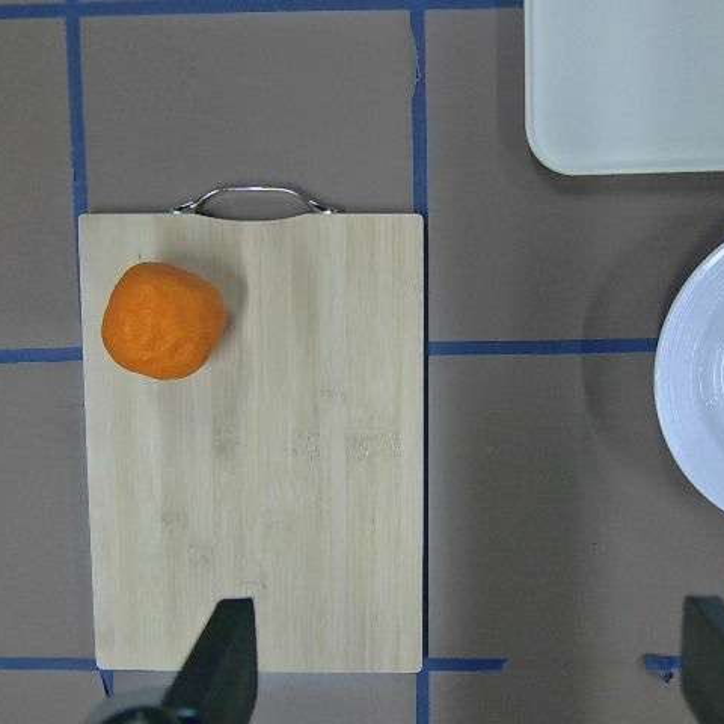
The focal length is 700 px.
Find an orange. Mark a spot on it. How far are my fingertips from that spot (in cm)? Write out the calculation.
Where the fingertips would meet: pixel (462, 615), depth ≈ 16.0 cm
Orange: pixel (162, 320), depth ≈ 42.3 cm
Forward = object depth − fingertip depth = 42.3 − 16.0 = 26.3 cm
Right of the fingertips ≈ -16.1 cm
Down from the fingertips ≈ -8.4 cm
Distance = √(forward² + right² + down²) = √(26.3² + (-16.1)² + (-8.4)²) = 32.0 cm
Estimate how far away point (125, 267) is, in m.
0.496
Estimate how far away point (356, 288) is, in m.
0.492
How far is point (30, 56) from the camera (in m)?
0.491
